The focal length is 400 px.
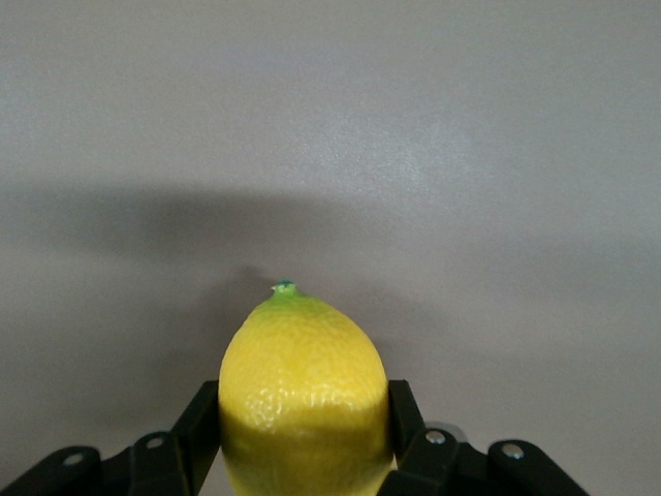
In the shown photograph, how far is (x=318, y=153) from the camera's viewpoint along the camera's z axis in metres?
0.182

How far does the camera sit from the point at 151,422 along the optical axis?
19.6 centimetres

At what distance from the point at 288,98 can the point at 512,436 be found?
0.671ft

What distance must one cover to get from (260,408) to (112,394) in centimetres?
11.4

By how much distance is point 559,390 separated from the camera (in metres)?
0.207

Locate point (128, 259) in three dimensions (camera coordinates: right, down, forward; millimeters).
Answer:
(-95, 5, 184)

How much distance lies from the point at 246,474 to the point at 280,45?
167 mm

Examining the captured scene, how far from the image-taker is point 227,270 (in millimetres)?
187

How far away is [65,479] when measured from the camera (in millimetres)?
95

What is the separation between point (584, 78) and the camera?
185 mm

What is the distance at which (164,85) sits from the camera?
0.570 ft

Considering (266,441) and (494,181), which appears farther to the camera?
(494,181)

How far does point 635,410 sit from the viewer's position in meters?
0.211

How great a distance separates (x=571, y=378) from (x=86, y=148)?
0.261 m

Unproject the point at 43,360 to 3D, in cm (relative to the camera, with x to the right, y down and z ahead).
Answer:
(-13.7, 5.2, 18.8)

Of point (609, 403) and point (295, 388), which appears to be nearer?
point (295, 388)

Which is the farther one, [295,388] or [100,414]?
[100,414]
